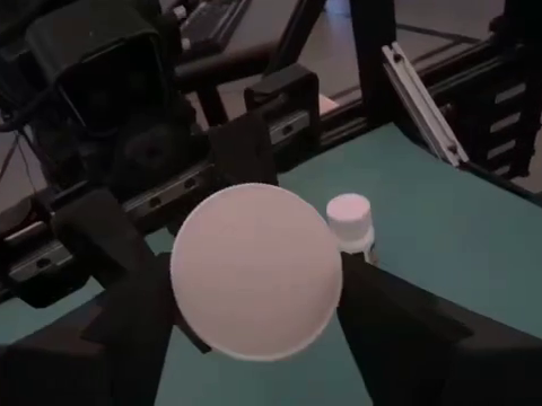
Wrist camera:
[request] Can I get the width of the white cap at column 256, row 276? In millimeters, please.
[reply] I'd estimate 44 mm.
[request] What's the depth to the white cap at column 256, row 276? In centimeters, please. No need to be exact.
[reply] About 9 cm from the camera.
